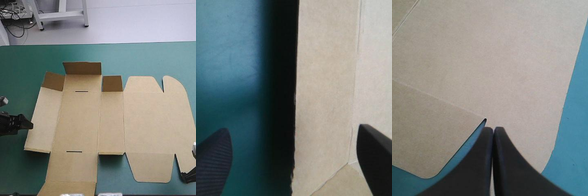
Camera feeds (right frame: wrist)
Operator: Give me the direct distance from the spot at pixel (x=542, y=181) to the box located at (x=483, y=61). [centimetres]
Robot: Approximately 26.0 centimeters.
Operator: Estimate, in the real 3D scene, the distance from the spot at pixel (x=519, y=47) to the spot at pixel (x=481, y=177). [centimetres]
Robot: Approximately 28.5 centimeters.
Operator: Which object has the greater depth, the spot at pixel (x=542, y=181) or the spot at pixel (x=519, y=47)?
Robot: The spot at pixel (x=519, y=47).
